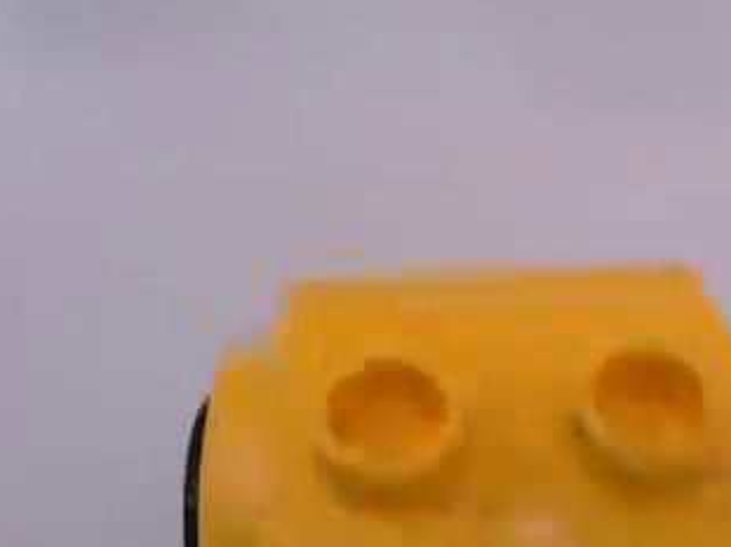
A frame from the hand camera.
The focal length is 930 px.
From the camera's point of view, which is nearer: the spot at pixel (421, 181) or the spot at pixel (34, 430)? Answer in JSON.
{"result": "spot at pixel (34, 430)"}
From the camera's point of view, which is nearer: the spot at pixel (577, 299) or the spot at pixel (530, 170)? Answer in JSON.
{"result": "spot at pixel (577, 299)"}
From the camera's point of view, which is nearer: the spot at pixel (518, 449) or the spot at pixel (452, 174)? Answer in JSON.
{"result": "spot at pixel (518, 449)"}
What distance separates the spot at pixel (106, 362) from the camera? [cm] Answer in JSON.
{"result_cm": 13.9}
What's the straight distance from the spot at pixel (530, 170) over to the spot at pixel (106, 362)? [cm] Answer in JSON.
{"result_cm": 7.3}
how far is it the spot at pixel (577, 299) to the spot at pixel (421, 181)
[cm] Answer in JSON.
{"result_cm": 7.0}
